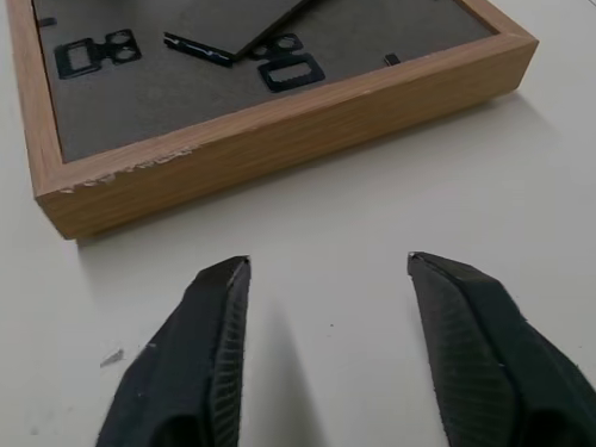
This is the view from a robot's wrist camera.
**If I'm looking through this camera, how far away is point (376, 55)? In inches, please. Leave out the unit.**
6.3

**How far into the scene is point (438, 372), counting from the camera? In inches, please. Leave out the unit.**
3.6

**Which is closest to the camera between point (534, 342) and point (229, 2)?**
point (534, 342)

**Depth of point (326, 188) from the viewer? In inches, please. Leave out the unit.**
6.2

**How far is point (532, 51) from me, looking through this camera? In inches, please. Leave out the unit.**
6.4

**How distant is point (229, 2) from point (532, 51)? In inches, please. Leave out the unit.**
4.3

**Along the viewing direction, how far away is point (211, 194)? In inches, please. Leave out the unit.**
6.1

